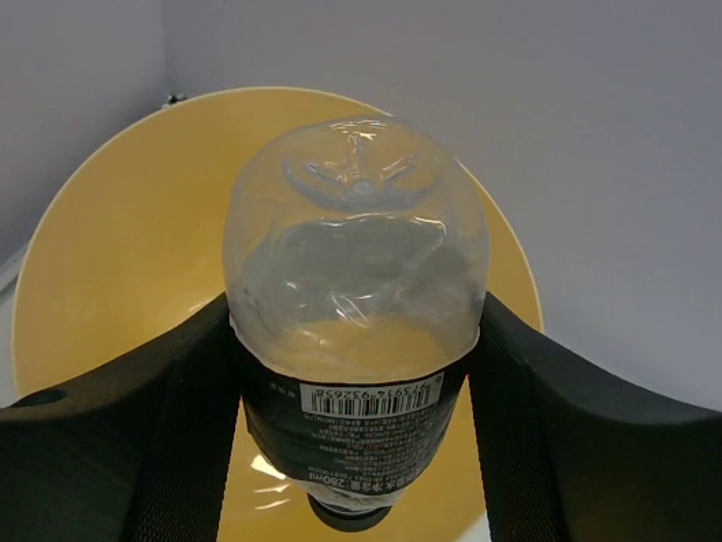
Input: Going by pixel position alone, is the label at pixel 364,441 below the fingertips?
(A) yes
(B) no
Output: A
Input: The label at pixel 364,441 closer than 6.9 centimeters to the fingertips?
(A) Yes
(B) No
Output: A
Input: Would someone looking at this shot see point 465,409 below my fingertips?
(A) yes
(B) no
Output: A
